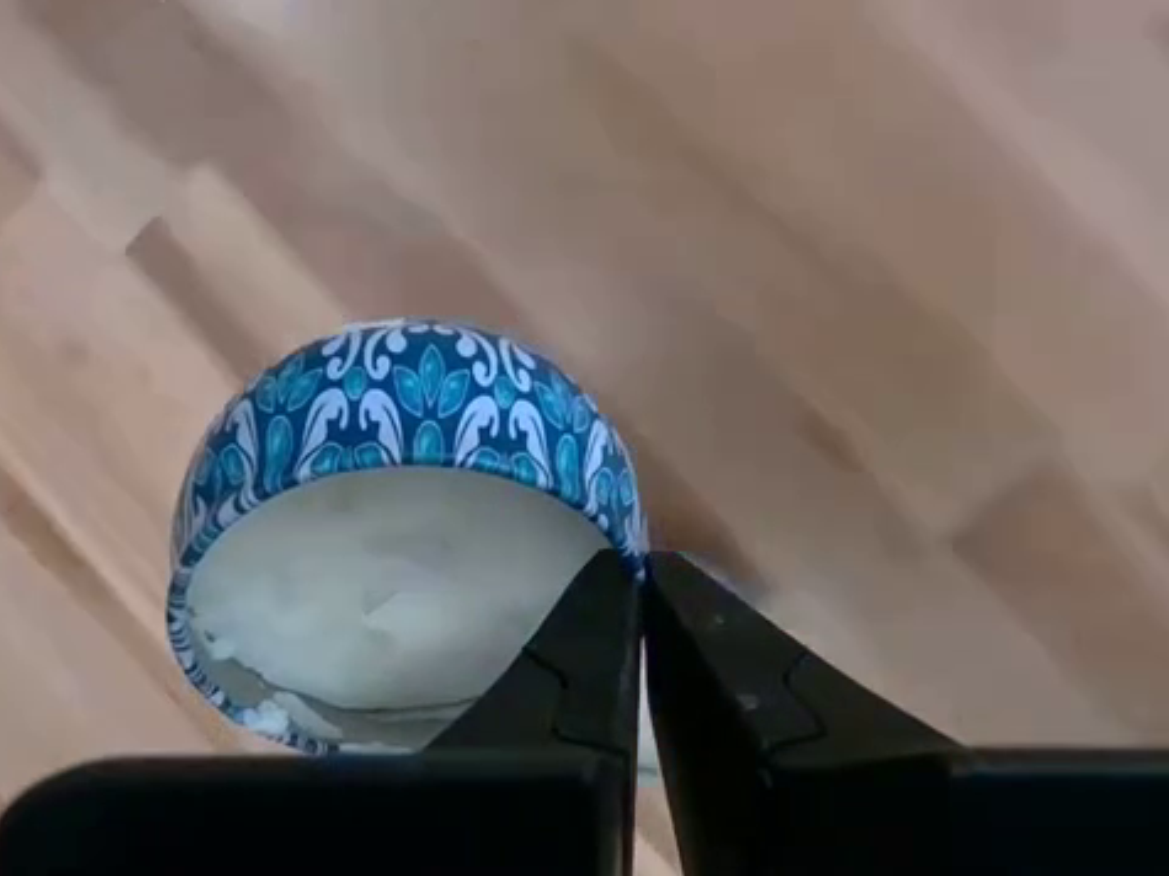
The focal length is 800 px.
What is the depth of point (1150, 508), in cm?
23.6
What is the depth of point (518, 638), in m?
0.122
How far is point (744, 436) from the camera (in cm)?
25.2
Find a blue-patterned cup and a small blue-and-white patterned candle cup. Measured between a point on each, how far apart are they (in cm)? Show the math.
Blue-patterned cup: at (414, 404), depth ≈ 9.7 cm
Small blue-and-white patterned candle cup: at (407, 490), depth ≈ 10.8 cm
Gap in the image plane ≈ 1.1 cm
Depth gap = 10.8 - 9.7 = 1.1 cm
Total distance = sqrt(gap in the image plane^2 + depth gap^2) = sqrt(1.1^2 + 1.1^2) = 1.6 cm
